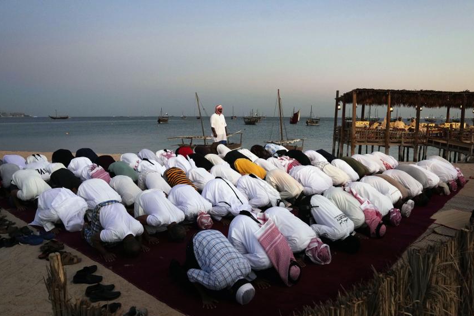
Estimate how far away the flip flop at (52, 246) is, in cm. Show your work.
Endpoints: (39, 248), (63, 244)
True size: about 30.9 cm
Apparent size = sqrt((63 - 39)^2 + (248 - 244)^2) = 24 px
Focal length: about 370 px
Depth = focal length * true size / apparent size = 370 * 30.9 / 24 = 476.4 cm
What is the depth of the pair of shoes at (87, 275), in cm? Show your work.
Endpoints: (72, 281), (102, 277)
True size: about 32.4 cm
Apparent size = sqrt((102 - 72)^2 + (281 - 277)^2) = 30 px
Depth = focal length * true size / apparent size = 370 * 32.4 / 30 = 399.6 cm
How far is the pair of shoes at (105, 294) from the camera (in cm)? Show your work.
Endpoints: (84, 294), (120, 291)
True size: about 34.6 cm
Apparent size = sqrt((120 - 84)^2 + (294 - 291)^2) = 36 px
Depth = focal length * true size / apparent size = 370 * 34.6 / 36 = 355.6 cm
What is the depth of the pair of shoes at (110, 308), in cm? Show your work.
Endpoints: (101, 308), (121, 305)
True size: about 18.4 cm
Apparent size = sqrt((121 - 101)^2 + (308 - 305)^2) = 20 px
Depth = focal length * true size / apparent size = 370 * 18.4 / 20 = 340.4 cm
